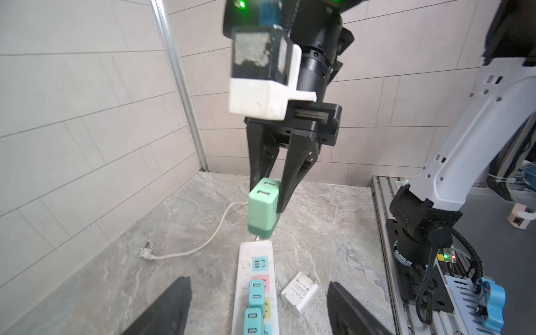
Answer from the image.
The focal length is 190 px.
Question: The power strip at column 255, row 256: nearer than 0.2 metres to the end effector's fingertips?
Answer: no

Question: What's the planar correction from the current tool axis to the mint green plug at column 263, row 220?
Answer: right by 0.3 centimetres and down by 3.2 centimetres

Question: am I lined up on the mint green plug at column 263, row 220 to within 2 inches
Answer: yes

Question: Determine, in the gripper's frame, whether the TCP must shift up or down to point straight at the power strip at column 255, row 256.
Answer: down

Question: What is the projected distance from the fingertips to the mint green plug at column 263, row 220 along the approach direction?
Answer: about 8.3 centimetres

